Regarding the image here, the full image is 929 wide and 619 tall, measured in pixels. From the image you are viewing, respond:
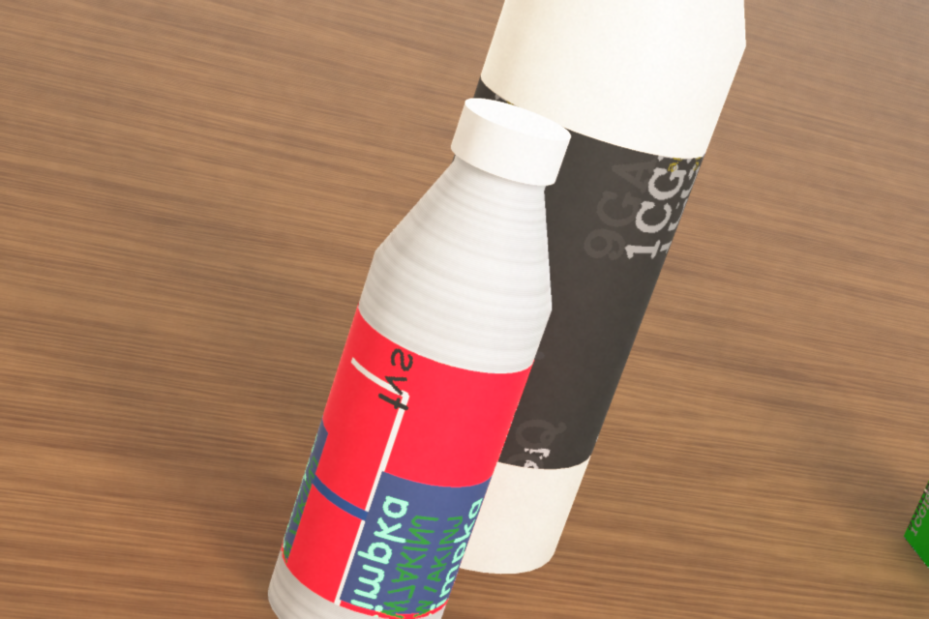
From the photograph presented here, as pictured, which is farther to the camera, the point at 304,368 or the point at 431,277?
the point at 304,368

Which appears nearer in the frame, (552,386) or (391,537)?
(391,537)

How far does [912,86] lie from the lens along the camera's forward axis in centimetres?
210.1

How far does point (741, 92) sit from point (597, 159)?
1168 millimetres

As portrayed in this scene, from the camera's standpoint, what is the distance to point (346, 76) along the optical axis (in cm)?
117.1

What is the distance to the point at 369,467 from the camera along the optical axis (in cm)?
46.8

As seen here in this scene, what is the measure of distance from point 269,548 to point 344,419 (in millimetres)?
78

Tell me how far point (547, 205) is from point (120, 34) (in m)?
0.631

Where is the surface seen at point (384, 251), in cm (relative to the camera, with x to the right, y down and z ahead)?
(-2.2, -1.6, 46.5)

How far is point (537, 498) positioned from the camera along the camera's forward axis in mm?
556

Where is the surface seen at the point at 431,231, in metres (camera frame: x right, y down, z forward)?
(-0.009, -0.021, 0.456)

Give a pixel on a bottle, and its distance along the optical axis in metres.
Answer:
(427, 382), 0.458 metres

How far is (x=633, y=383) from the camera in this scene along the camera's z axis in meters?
0.776

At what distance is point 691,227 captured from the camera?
1082 mm

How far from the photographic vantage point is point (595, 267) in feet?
1.721

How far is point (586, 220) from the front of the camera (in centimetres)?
51.8

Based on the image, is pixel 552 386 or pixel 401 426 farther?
pixel 552 386

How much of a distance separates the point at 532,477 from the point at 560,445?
0.045 feet
